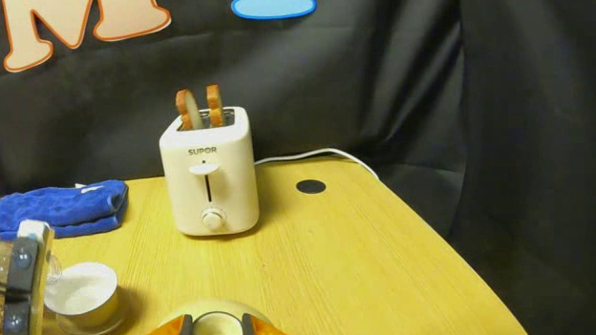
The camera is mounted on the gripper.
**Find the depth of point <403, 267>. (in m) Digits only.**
0.348

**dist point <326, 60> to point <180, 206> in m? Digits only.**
0.417

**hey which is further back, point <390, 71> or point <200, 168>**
point <390, 71>

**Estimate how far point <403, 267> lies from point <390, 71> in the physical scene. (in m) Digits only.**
0.446

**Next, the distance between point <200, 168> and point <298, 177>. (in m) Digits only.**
0.275

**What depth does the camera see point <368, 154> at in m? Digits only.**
0.681

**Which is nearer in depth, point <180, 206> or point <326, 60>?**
point <180, 206>

